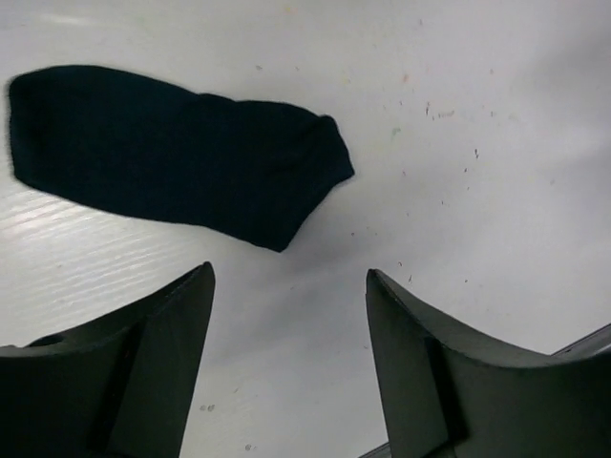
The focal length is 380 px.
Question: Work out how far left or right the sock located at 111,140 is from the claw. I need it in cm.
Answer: Left: 10.6 centimeters.

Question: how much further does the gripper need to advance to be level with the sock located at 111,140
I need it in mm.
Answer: Approximately 93 millimeters.

